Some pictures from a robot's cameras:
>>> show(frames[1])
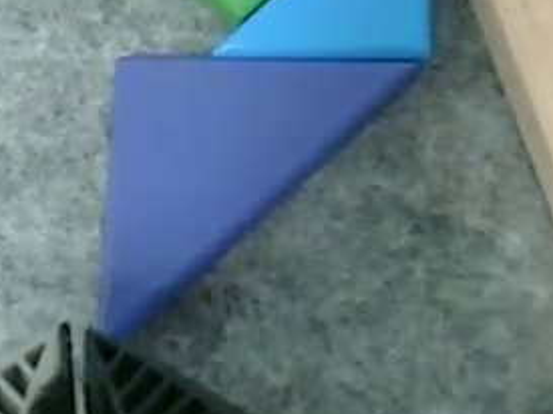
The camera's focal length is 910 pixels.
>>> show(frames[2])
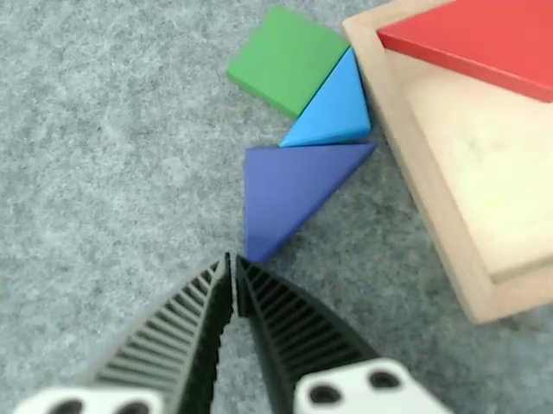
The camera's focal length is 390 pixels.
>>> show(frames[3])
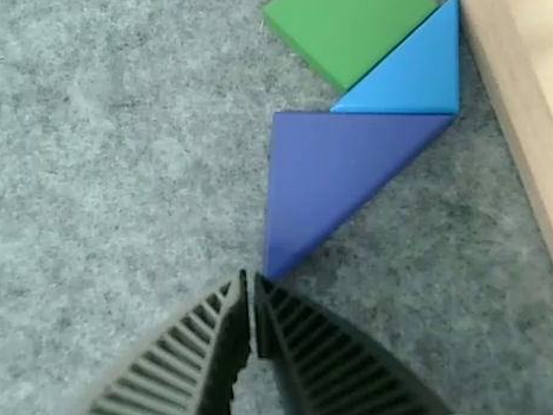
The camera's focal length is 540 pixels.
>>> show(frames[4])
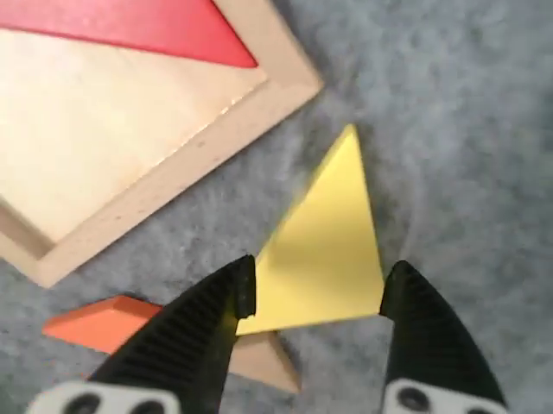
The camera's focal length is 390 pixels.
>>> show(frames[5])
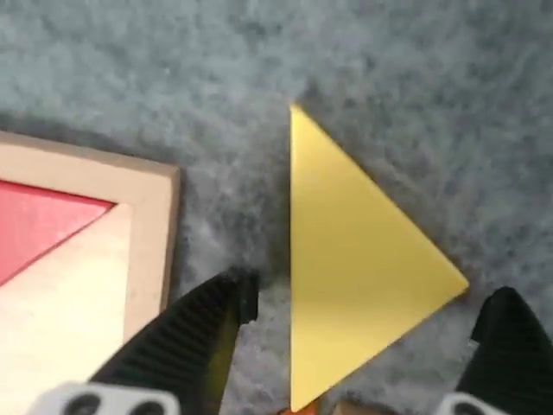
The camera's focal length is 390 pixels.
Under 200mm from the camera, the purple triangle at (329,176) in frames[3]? yes
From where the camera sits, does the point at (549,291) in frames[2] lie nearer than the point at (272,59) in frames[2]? yes
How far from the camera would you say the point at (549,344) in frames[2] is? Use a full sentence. The distance between the lens and the point at (549,344) in frames[2] is 127mm.
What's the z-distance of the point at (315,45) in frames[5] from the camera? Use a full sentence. Looking through the camera, the point at (315,45) in frames[5] is about 92mm away.
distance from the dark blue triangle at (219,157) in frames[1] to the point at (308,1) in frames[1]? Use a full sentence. Measured point to point, the dark blue triangle at (219,157) in frames[1] and the point at (308,1) in frames[1] are 29mm apart.
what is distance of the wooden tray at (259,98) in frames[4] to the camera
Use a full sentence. In camera coordinates, the wooden tray at (259,98) in frames[4] has a depth of 99mm.
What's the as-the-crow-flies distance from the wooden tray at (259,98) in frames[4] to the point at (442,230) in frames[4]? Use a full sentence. The point at (442,230) in frames[4] lies at a distance from the wooden tray at (259,98) in frames[4] of about 72mm.
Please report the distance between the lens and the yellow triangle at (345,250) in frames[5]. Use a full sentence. From the look of it, the yellow triangle at (345,250) in frames[5] is 103mm from the camera.
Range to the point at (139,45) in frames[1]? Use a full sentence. The estimated depth of the point at (139,45) in frames[1] from the camera is 152mm.
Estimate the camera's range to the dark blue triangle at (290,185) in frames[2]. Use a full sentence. The dark blue triangle at (290,185) in frames[2] appears at a camera distance of 135mm.
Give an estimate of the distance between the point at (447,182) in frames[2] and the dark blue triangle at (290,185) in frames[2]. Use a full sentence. Going straight from the point at (447,182) in frames[2] to the dark blue triangle at (290,185) in frames[2] covers 55mm.
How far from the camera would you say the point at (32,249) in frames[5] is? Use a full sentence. Along the camera's viewing axis, the point at (32,249) in frames[5] is 100mm out.
